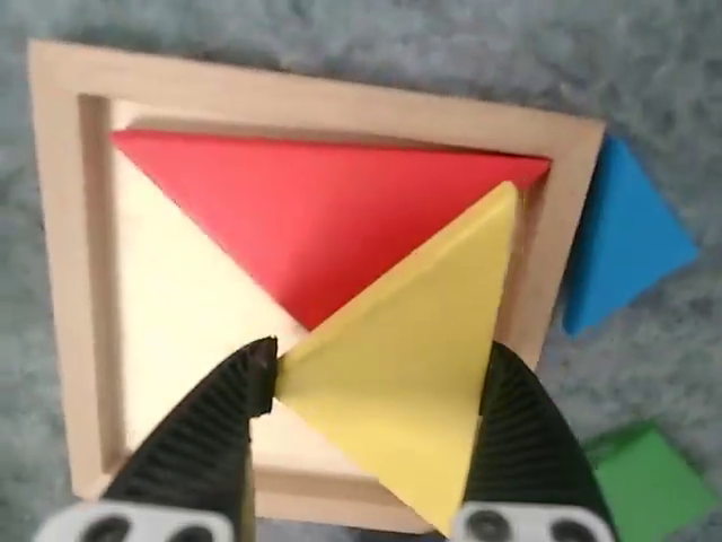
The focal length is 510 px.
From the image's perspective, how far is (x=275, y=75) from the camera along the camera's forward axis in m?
0.11

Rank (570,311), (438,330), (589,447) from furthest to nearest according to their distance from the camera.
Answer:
(589,447) → (570,311) → (438,330)

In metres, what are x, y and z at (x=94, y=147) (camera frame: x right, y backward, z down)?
(-0.060, -0.117, -0.027)

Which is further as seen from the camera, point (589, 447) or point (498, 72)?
point (589, 447)

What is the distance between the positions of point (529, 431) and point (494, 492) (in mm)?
16

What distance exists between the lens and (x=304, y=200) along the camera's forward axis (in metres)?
0.12

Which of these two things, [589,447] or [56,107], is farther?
[589,447]

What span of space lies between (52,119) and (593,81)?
0.12 m

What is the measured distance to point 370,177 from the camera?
0.373 ft

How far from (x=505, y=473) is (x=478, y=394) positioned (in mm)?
30

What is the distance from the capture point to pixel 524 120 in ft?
0.36

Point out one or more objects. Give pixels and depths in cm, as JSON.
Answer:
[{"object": "yellow triangle", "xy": [417, 374], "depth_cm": 11.1}, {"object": "blue triangle", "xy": [615, 242], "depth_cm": 11.8}, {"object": "square wooden tray", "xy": [68, 283], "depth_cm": 12.8}, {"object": "large red triangle", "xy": [317, 216], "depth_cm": 11.7}]

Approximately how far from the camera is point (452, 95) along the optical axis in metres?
0.12

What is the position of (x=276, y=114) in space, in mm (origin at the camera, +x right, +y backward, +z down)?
(-17, -111, -33)

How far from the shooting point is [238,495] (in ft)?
0.26

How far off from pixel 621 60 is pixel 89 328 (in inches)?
5.59

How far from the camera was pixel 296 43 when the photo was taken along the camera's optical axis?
11.4 centimetres

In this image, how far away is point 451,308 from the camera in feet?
0.34
